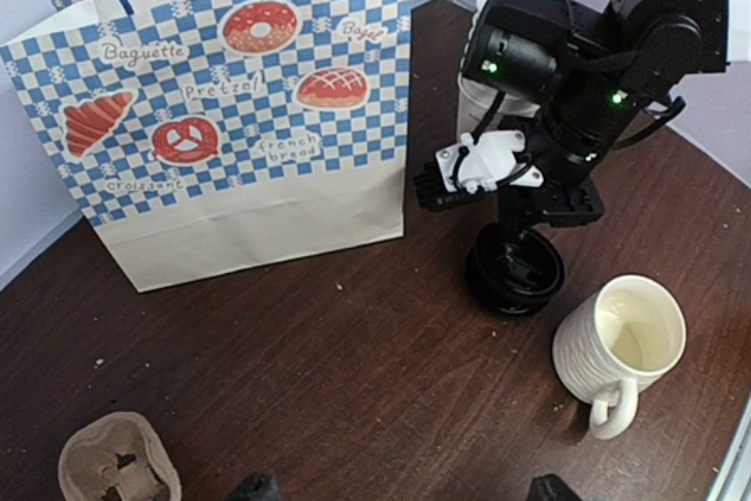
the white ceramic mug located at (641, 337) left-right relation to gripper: right
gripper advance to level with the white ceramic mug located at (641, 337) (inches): 11.0
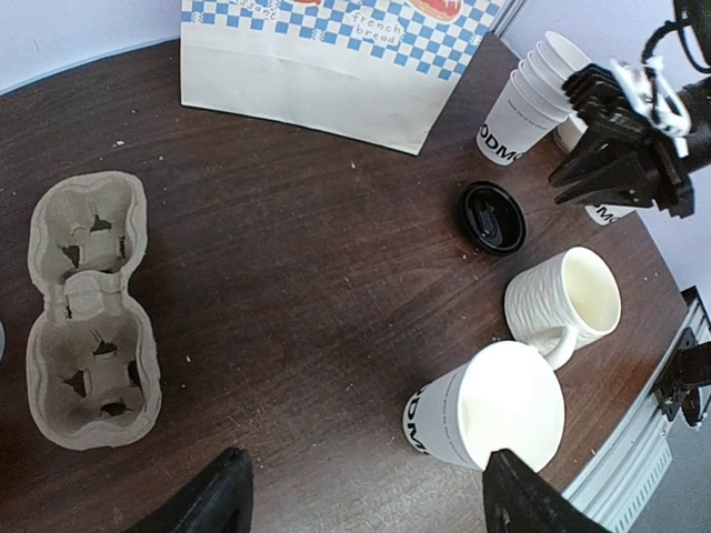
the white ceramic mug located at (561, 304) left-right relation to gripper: right
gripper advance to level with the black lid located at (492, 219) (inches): 13.5
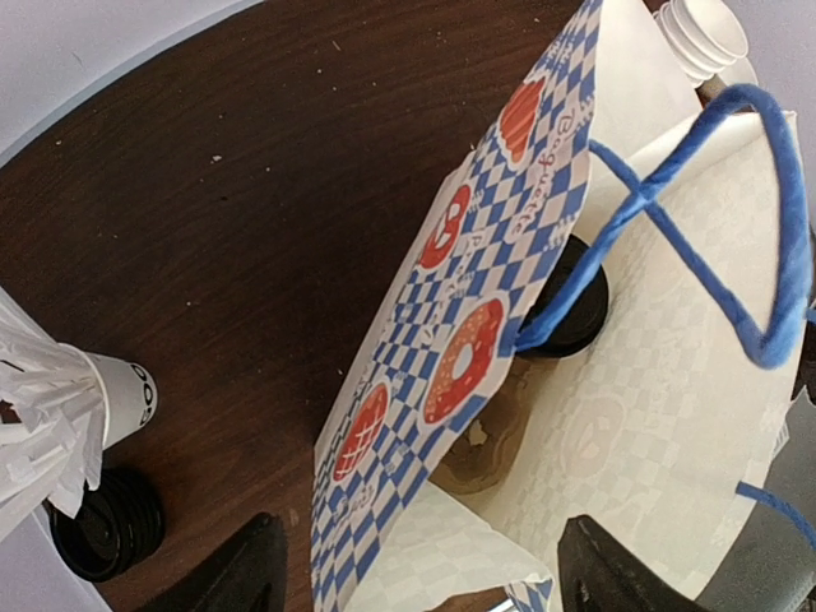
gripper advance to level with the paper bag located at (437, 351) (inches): 3.0
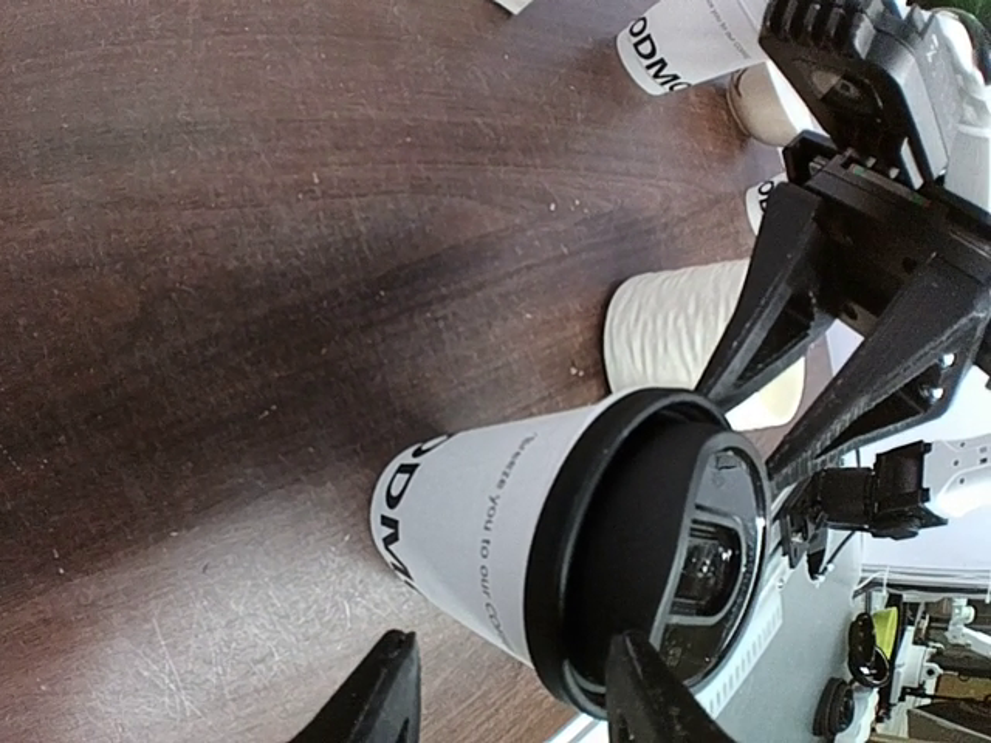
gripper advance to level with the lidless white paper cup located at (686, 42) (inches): 12.1
